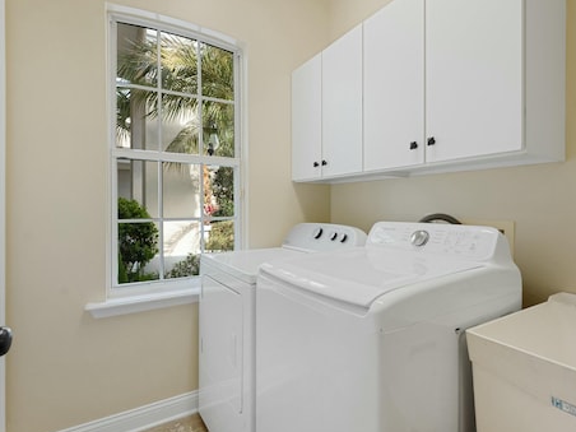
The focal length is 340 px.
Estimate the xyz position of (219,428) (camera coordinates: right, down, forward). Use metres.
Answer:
(-0.32, 1.04, 1.75)

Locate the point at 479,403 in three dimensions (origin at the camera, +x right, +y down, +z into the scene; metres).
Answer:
(0.55, 0.54, 0.92)

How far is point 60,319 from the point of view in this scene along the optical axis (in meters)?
1.87

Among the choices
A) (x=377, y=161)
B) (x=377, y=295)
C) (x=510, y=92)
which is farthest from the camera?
(x=377, y=161)

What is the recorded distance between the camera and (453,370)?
983 mm

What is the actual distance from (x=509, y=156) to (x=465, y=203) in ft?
1.66

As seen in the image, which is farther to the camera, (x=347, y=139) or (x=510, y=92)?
(x=347, y=139)

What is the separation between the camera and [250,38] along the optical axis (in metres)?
2.31

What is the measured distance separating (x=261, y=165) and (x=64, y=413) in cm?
170

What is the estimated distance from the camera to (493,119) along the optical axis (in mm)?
1109

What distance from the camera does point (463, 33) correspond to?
1.21 meters

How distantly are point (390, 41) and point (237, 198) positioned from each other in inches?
53.7

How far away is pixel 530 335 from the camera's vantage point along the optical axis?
101 cm

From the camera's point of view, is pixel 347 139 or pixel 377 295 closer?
pixel 377 295

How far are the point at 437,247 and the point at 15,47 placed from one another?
211 cm

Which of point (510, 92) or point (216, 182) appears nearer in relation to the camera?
point (510, 92)

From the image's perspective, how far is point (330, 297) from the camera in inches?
38.4

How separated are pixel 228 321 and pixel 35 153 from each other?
1.23m

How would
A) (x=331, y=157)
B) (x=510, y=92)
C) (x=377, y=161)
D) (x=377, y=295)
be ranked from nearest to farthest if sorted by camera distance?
(x=377, y=295) < (x=510, y=92) < (x=377, y=161) < (x=331, y=157)

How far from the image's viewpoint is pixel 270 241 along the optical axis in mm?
2428

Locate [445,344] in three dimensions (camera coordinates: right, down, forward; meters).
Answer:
(0.47, 0.38, 0.96)

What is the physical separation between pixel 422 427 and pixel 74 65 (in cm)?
219

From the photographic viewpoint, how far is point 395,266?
3.90 feet
